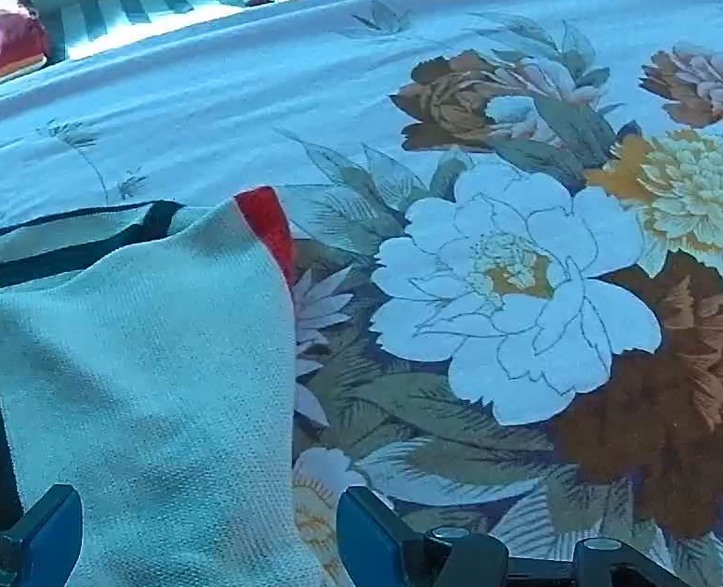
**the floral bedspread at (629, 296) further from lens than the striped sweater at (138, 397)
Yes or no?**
Yes.

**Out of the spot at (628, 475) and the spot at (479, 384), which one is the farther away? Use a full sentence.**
Of the spot at (628, 475) and the spot at (479, 384), the more remote from the camera is the spot at (479, 384).

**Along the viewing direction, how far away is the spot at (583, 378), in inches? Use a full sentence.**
The spot at (583, 378) is at a depth of 9.6 in.

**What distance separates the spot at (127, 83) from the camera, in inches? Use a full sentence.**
The camera sees the spot at (127, 83) at a depth of 17.9 in.

